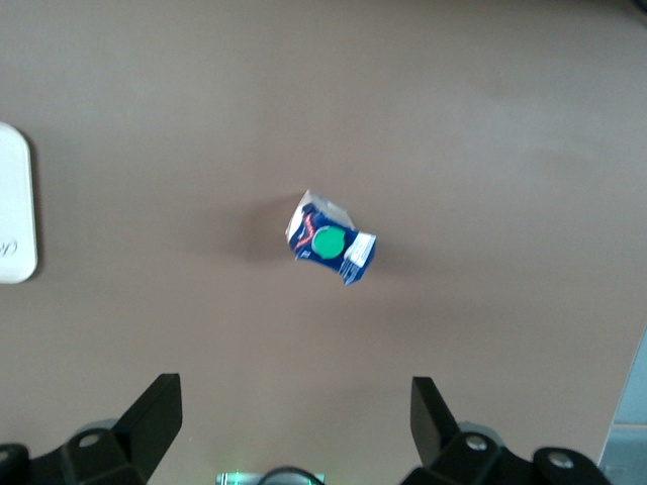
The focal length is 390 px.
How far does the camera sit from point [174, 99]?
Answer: It's 544 mm away.
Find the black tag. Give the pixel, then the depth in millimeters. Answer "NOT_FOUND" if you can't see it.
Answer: NOT_FOUND
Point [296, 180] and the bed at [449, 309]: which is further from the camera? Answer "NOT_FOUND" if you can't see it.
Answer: NOT_FOUND
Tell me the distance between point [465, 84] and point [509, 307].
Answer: I'd say 385 mm.
